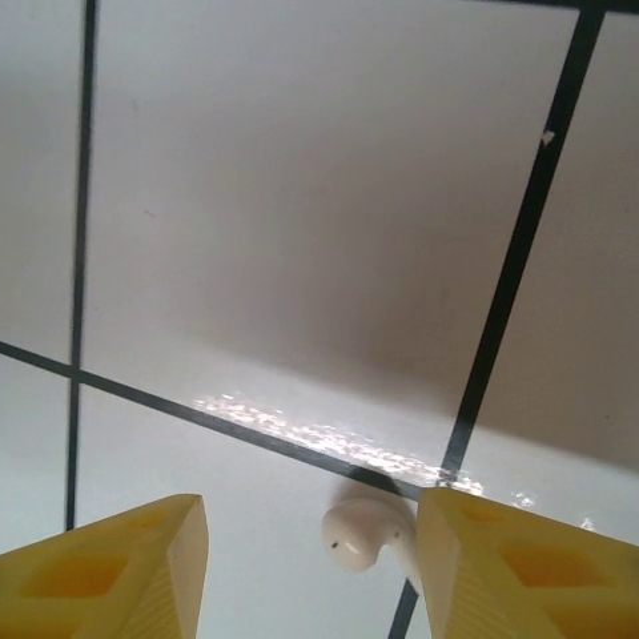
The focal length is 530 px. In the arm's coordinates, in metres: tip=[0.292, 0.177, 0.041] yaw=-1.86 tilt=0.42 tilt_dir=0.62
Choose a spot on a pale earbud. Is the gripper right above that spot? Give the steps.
Pale earbud: pixel (364, 533)
Spot straight below the gripper: (351, 447)
Gap right in the image ~ 0.004 m
Gap up in the image ~ -0.020 m
Image right, in the arm's axes = (cos(yaw), sin(yaw)) = (cos(-1.86), sin(-1.86)) = (-0.285, -0.958)
Image up, in the arm's axes = (-sin(yaw), cos(yaw)) = (0.958, -0.285)
Move = gap right * image right + gap up * image up = 0.004 * (-0.285, -0.958) + (-0.020) * (0.958, -0.285) = (-0.020, 0.002) m
New position = tip + move = (0.292, 0.177) + (-0.020, 0.002) = (0.272, 0.179) m
Length of the move = sqrt((-0.020)**2 + 0.002**2) = 0.02010 m
Lined up (within 0.02 m)? 0.02010 >= 0.02, so no
